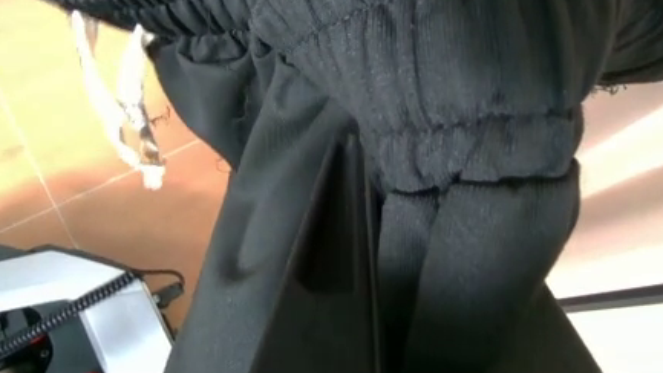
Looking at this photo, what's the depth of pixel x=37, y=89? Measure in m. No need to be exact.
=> roughly 1.10 m
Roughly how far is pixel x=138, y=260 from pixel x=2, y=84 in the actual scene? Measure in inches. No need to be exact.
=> roughly 19 in
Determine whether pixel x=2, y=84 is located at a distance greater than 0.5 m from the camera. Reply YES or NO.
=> YES
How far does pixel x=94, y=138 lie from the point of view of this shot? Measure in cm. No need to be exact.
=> roughly 110 cm
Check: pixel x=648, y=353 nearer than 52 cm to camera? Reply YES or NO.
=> NO
